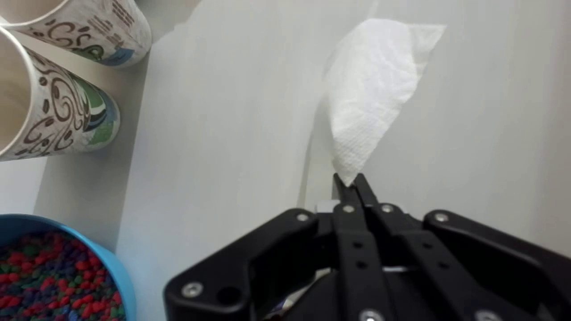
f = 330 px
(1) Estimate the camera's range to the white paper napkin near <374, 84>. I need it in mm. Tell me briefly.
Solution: Looking through the camera, the white paper napkin near <374, 84> is about 159 mm away.
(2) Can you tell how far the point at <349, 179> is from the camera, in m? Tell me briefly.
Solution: The point at <349, 179> sits 0.154 m from the camera.
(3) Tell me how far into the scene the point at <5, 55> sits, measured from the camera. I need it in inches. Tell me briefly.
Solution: The camera is separated from the point at <5, 55> by 8.7 in.
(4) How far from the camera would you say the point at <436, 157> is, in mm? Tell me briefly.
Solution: The depth of the point at <436, 157> is 294 mm.
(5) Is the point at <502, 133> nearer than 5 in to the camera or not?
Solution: no
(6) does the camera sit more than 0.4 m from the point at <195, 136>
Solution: no
